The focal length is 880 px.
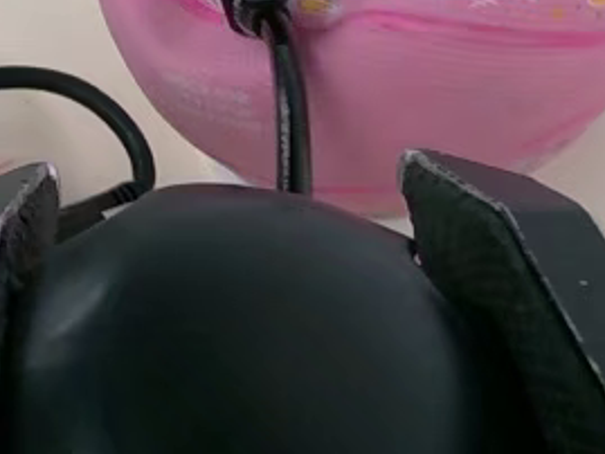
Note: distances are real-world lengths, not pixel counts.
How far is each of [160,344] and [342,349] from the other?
1.4 cm

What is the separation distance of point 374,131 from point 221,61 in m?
0.053

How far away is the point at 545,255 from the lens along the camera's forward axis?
72 mm

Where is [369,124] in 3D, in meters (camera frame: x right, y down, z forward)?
(0.018, -0.028, 0.246)

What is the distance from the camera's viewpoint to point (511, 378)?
0.242 feet

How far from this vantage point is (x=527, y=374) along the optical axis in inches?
2.85

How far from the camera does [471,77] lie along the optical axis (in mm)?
236

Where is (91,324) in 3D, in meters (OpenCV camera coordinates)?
(-0.016, 0.008, 0.067)

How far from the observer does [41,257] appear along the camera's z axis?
0.080m

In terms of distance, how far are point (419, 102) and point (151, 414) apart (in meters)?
0.188

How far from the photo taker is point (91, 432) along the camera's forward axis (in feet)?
0.206

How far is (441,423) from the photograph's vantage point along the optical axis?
0.222ft

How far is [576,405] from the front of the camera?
0.067 m

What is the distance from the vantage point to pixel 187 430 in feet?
0.208

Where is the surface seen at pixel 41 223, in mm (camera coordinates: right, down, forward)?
(-26, 0, 85)

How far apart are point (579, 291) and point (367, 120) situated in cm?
17.9

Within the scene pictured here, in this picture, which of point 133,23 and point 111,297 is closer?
point 111,297

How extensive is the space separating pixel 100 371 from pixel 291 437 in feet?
0.048
